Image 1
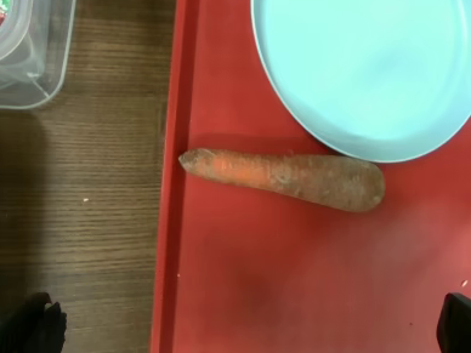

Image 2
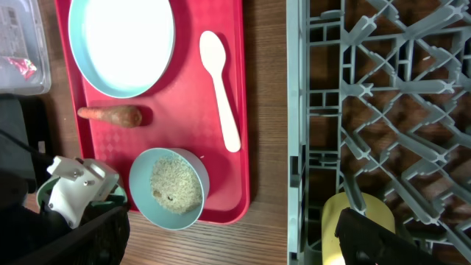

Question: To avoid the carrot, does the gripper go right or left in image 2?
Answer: Right.

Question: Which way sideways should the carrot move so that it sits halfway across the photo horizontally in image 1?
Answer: Left.

